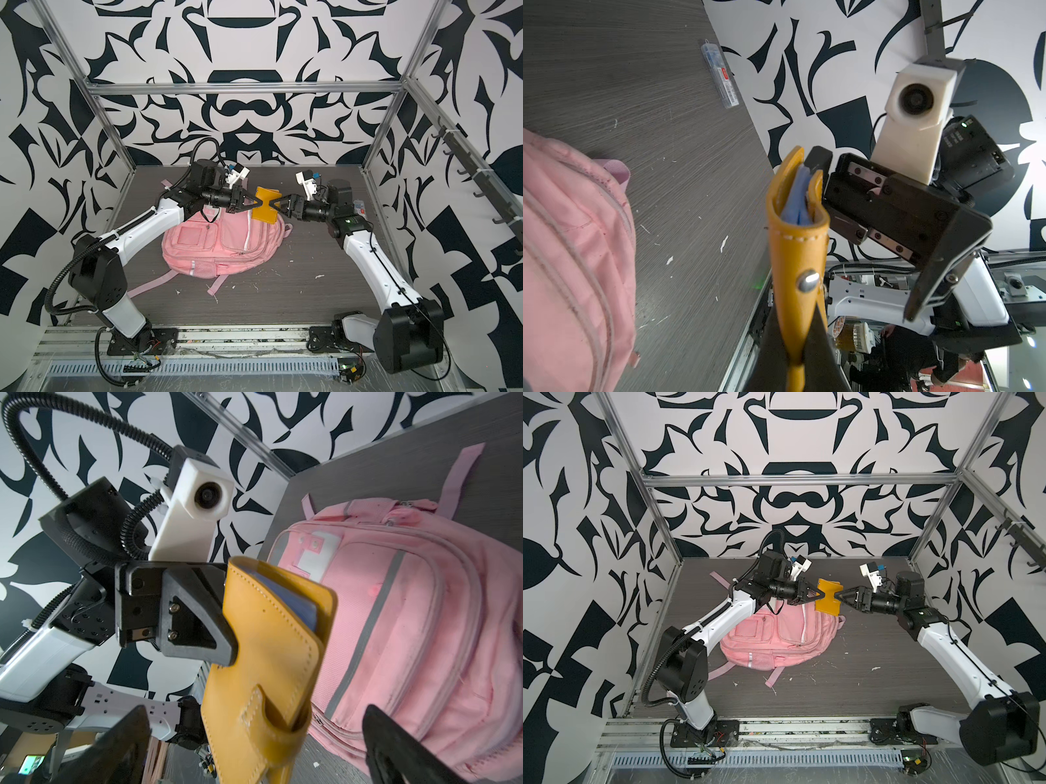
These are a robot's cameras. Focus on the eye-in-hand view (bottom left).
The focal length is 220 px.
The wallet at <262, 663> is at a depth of 10.6 cm.
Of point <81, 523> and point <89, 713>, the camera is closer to point <81, 523>.
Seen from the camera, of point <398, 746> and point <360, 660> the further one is point <360, 660>.
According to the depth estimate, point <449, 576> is 21.6 cm from the camera.
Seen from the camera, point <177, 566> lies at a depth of 16.4 cm.
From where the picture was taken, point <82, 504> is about 18.6 cm away.
